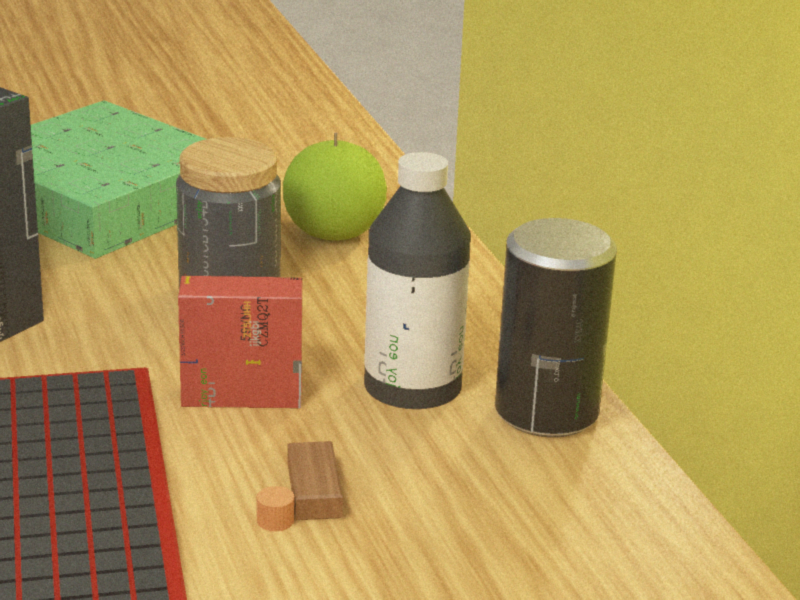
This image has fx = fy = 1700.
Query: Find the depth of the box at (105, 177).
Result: 126.8 cm
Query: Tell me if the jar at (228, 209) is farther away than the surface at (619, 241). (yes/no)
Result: No
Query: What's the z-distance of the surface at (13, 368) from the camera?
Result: 109.9 cm
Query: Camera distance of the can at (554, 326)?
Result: 100.9 cm
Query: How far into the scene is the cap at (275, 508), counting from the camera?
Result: 94.3 cm
